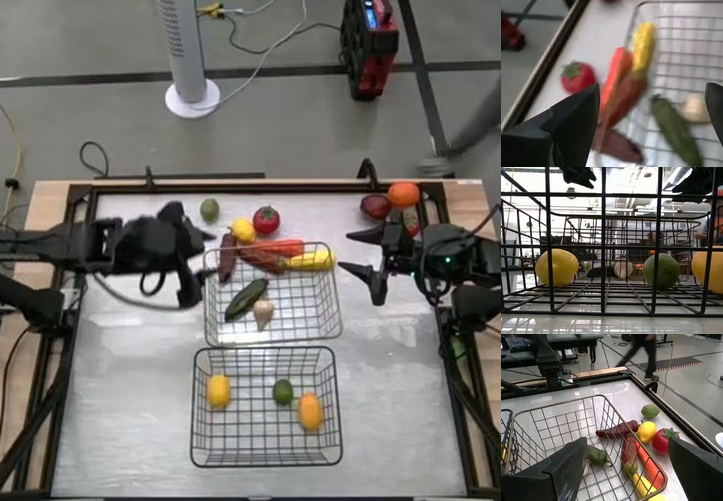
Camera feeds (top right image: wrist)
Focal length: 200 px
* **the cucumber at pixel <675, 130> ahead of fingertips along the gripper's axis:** 162 millimeters
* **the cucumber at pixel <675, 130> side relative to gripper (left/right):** Right
